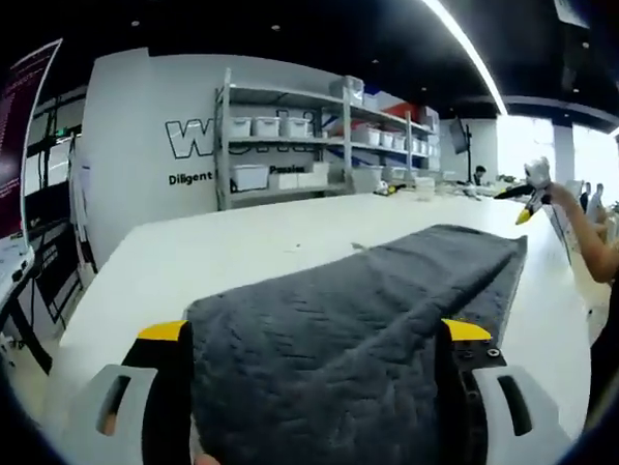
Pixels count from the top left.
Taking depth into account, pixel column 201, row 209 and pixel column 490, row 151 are 6.63 metres apart.
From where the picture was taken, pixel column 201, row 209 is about 2.38 metres away.
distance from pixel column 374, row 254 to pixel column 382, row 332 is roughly 0.23 metres
